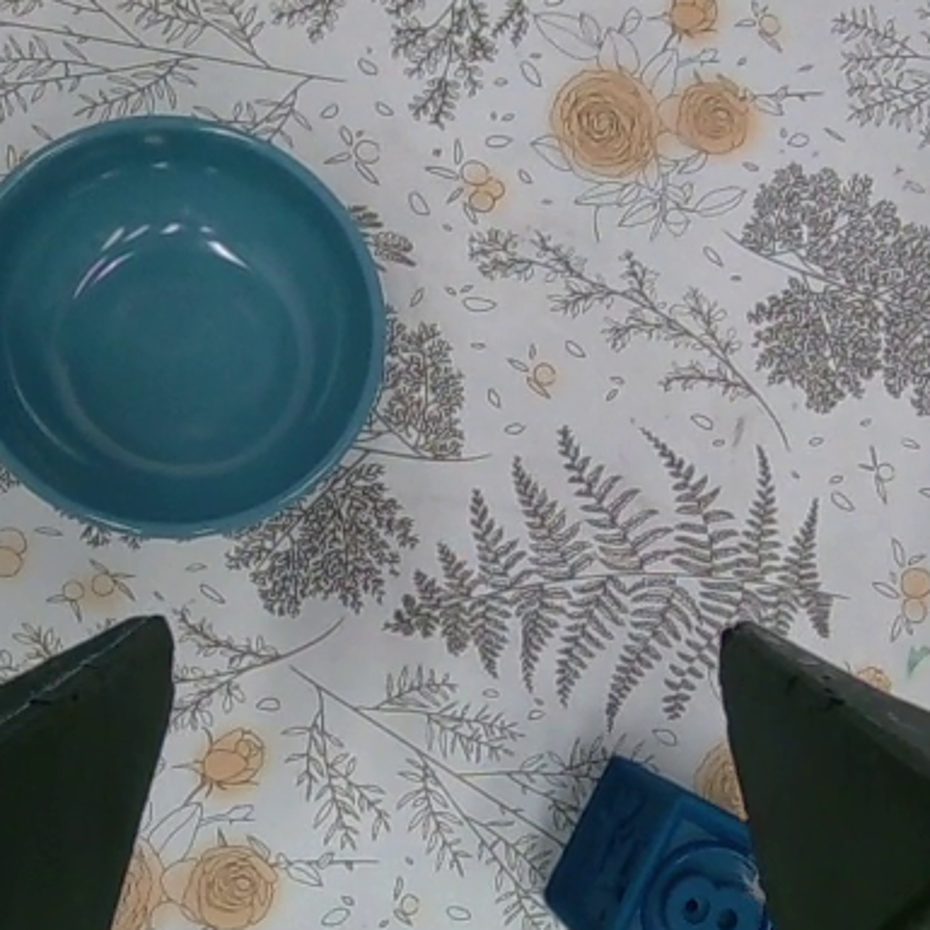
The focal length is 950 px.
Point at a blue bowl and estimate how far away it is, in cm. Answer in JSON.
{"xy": [167, 305], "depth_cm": 28.7}
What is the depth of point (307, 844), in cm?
29.5
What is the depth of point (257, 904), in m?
0.291
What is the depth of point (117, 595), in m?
0.289
